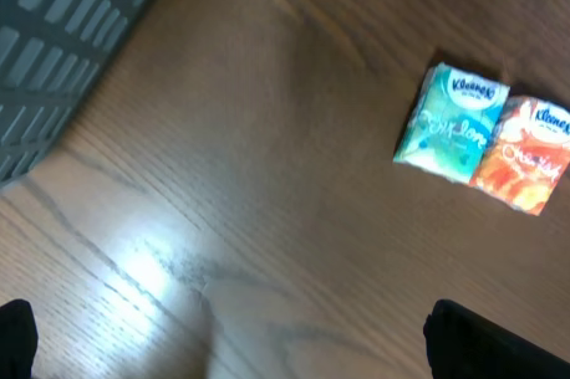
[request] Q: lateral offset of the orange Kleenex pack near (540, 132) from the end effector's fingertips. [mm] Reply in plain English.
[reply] From here, 219 millimeters right.
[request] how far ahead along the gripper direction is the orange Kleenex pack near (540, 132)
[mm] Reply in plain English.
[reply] Around 196 millimeters to go.
